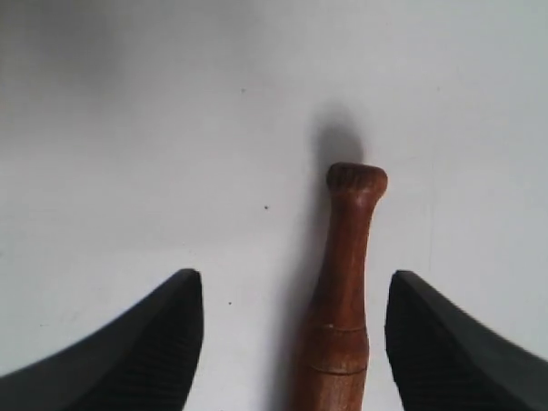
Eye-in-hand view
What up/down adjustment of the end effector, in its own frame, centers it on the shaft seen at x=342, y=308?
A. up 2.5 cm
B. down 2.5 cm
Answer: B.
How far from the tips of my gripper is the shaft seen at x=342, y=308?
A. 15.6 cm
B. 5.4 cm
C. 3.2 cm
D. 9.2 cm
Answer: B.
